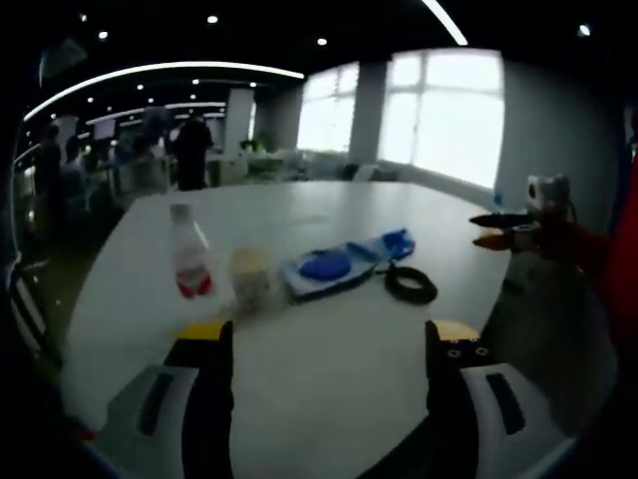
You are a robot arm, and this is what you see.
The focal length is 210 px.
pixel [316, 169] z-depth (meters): 2.7
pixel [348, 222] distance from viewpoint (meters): 0.7
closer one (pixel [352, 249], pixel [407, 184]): pixel [352, 249]
